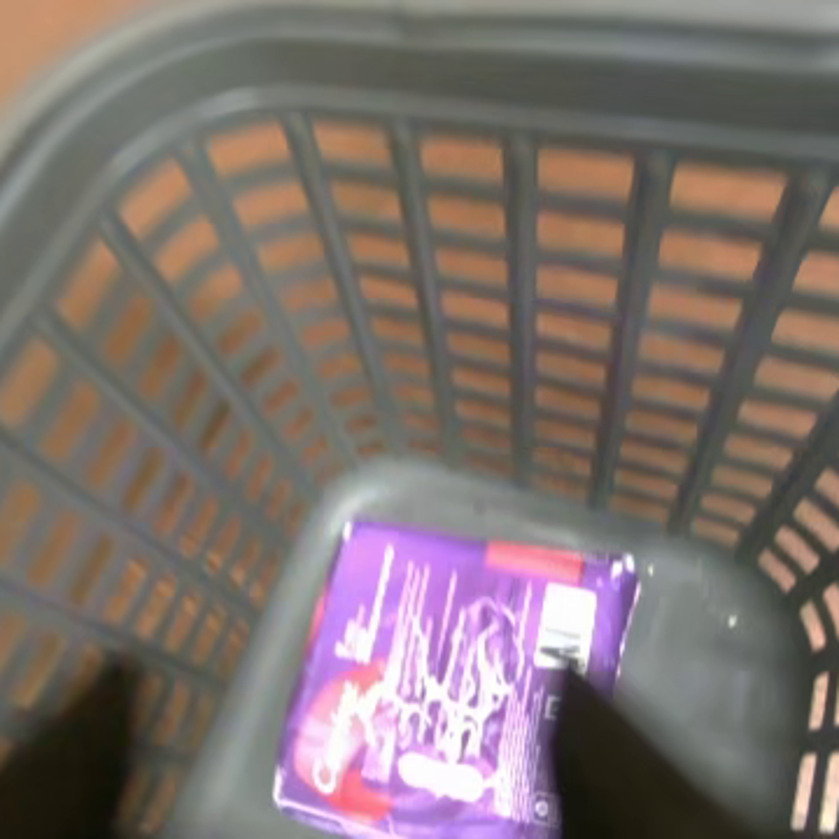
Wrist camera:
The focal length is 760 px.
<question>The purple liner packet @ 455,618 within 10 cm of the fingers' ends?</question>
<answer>no</answer>
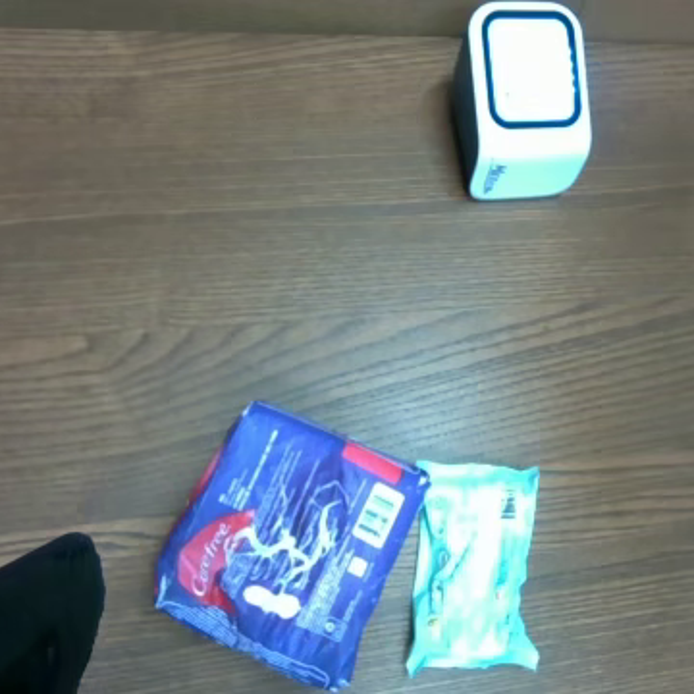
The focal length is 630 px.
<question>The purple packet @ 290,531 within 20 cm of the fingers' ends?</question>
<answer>no</answer>
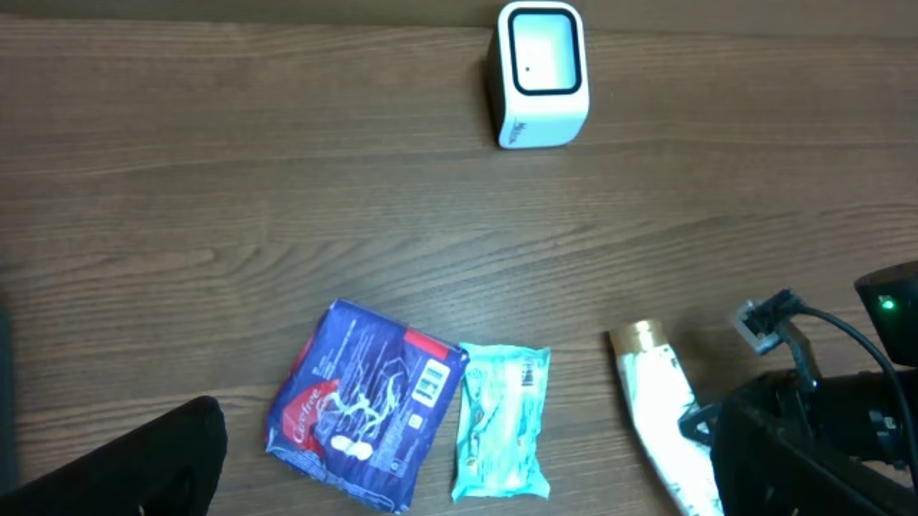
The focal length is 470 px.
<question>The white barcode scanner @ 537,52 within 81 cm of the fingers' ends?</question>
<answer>yes</answer>
